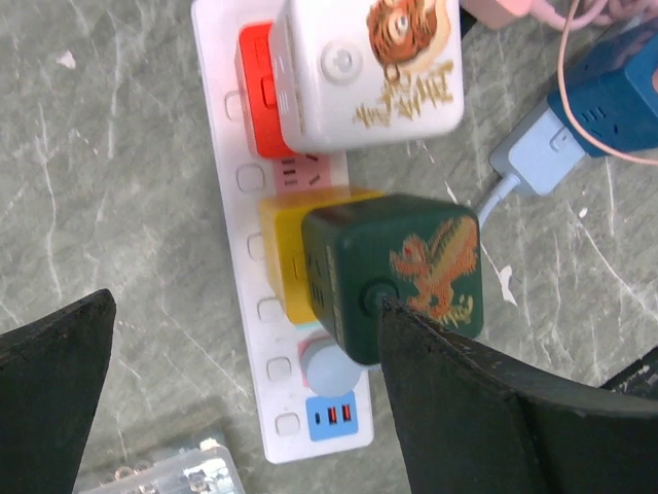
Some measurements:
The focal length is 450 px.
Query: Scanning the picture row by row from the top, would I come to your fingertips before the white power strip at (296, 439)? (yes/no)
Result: Yes.
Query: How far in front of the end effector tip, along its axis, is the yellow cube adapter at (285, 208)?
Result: Roughly 73 millimeters.
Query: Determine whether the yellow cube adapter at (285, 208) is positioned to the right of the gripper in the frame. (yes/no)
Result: yes
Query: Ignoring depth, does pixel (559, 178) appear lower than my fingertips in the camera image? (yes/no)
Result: No.
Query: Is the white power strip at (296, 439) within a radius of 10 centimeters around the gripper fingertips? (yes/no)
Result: no
